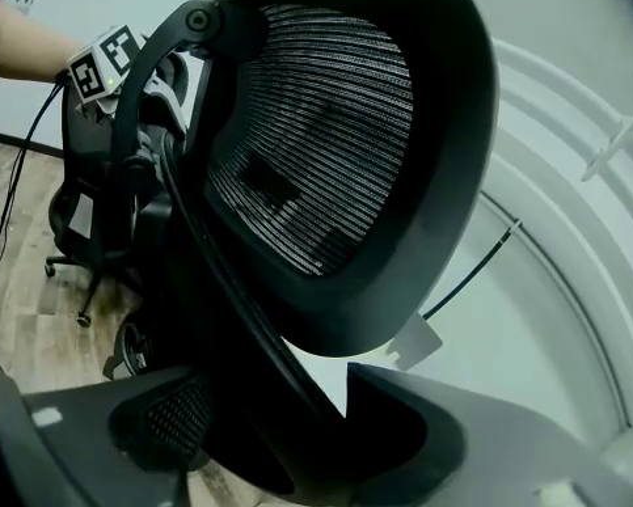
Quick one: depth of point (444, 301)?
about 1.049 meters
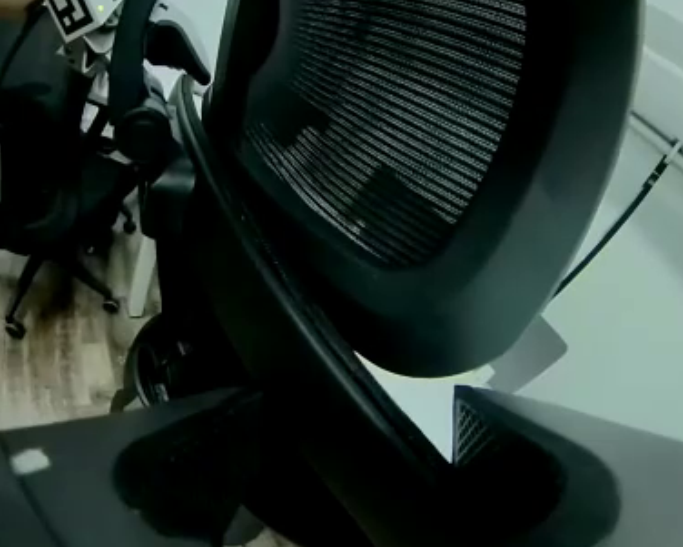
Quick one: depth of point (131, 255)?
about 1.117 meters
